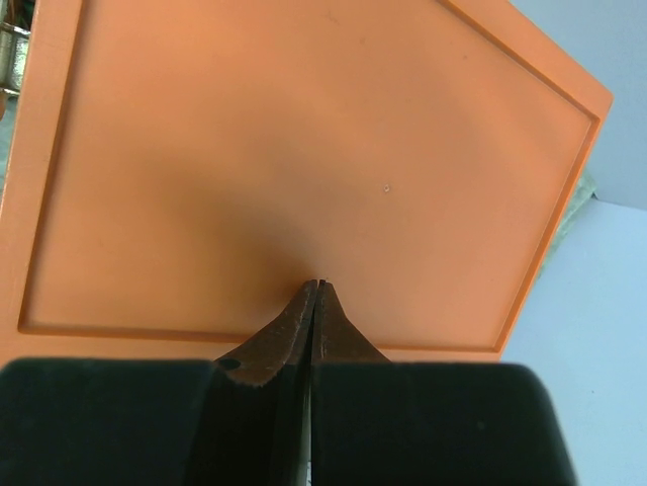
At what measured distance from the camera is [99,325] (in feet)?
0.383

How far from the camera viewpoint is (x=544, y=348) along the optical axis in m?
0.487

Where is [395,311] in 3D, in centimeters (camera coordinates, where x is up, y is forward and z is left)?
(-3.1, 17.7, -2.9)

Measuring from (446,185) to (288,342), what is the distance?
108 mm

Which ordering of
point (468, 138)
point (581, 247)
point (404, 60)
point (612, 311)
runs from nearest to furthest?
point (404, 60) < point (468, 138) < point (612, 311) < point (581, 247)

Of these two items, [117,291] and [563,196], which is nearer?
[117,291]

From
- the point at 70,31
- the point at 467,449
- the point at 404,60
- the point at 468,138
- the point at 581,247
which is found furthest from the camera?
the point at 581,247

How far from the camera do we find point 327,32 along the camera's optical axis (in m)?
0.122

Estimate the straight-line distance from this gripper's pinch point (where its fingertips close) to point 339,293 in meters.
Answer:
0.014

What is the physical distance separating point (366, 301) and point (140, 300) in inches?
3.44

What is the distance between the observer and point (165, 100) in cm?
10.6

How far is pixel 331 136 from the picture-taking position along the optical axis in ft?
0.443

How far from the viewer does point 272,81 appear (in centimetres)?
11.9

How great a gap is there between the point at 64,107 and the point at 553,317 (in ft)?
1.780

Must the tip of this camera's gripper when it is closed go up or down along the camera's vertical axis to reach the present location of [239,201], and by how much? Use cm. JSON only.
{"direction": "up", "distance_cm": 3.1}

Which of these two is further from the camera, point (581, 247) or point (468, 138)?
point (581, 247)

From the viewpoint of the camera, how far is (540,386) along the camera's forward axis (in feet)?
0.109

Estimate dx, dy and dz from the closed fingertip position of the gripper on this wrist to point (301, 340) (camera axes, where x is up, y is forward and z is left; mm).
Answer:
(-4, -60, 1)

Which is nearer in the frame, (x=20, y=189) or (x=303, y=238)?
(x=20, y=189)

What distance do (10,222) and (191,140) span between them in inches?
1.93

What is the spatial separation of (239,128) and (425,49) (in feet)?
0.239

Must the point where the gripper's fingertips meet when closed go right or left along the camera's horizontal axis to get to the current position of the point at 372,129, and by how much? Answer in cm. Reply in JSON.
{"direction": "right", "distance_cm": 2.0}

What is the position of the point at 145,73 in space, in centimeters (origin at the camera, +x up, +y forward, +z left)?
(4.3, 10.1, 4.8)

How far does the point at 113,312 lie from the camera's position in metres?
0.118

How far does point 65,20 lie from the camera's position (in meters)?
0.090

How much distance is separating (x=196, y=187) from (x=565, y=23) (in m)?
0.341

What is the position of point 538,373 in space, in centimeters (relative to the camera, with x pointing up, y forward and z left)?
(-16.1, 48.0, -25.2)
